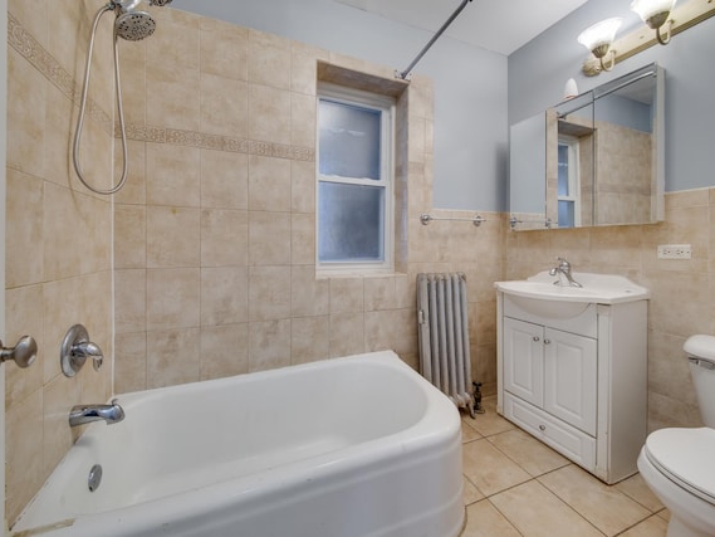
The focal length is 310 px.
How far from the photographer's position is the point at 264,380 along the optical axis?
1.53 metres

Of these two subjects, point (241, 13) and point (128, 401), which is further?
point (241, 13)

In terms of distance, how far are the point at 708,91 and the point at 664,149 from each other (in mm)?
258

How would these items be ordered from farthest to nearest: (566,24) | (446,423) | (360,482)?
1. (566,24)
2. (446,423)
3. (360,482)

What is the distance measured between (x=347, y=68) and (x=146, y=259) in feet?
4.97

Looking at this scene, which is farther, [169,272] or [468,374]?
[468,374]

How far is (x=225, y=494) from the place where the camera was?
0.78m

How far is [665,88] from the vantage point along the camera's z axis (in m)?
1.59

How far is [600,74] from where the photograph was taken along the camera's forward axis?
6.13ft

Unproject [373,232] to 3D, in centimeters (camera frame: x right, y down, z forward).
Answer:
(11, -25, 214)

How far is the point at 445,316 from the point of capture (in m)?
2.03

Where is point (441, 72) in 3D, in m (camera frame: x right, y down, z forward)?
(0.58, -1.36, 2.15)

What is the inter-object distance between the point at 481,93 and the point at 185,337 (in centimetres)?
255

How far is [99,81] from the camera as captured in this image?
46.9 inches

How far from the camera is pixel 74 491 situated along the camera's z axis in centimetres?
90

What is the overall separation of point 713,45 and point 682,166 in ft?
1.71

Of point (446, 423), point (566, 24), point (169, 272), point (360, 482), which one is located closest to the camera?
point (360, 482)

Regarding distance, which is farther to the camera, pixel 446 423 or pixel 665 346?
pixel 665 346

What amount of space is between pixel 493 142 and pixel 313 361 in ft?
6.73

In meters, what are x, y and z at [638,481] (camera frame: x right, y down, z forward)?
(1.35, 1.02, 1.52)

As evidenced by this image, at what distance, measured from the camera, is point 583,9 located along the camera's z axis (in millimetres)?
1939

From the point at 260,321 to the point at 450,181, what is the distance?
159 centimetres

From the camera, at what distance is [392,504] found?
98 cm
